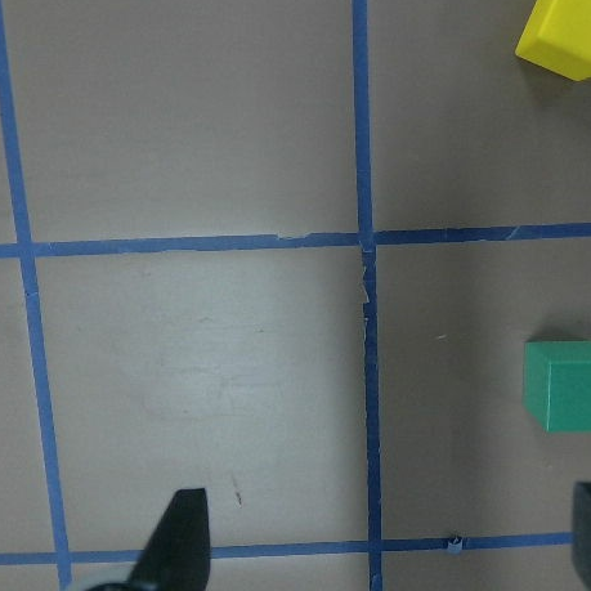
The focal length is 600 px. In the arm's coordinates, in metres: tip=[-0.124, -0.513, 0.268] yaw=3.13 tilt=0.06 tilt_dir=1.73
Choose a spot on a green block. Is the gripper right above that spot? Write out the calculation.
Green block: pixel (572, 377)
Where the gripper would land: (352, 300)
Gap right in the picture ≈ 0.143 m
Gap up in the picture ≈ -0.044 m
Picture right, in the arm's axes = (cos(yaw), sin(yaw)) = (cos(3.13), sin(3.13)) = (-1.000, 0.012)
Picture up, in the arm's axes = (-sin(yaw), cos(yaw)) = (-0.012, -1.000)
Move = gap right × picture right + gap up × picture up = 0.143 × (-1.000, 0.012) + (-0.044) × (-0.012, -1.000) = (-0.142, 0.046) m
New position = tip + move = (-0.124, -0.513) + (-0.142, 0.046) = (-0.266, -0.467) m
Length of the move = √((-0.142)² + 0.046²) = 0.149 m
Lined up (within 0.02 m)? 0.149 ≥ 0.02, so no
